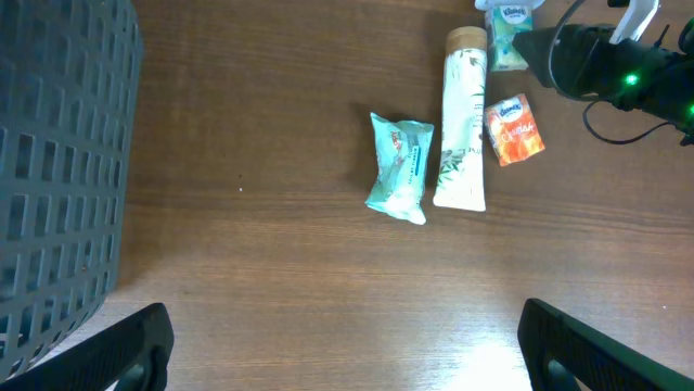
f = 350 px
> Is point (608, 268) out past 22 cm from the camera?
Yes.
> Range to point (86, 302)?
31.1 cm.
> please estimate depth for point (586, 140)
47.5 cm.
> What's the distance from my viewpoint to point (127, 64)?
35.0 cm.
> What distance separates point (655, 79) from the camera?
32.5 cm.
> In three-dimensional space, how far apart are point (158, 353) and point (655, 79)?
43.5 cm.
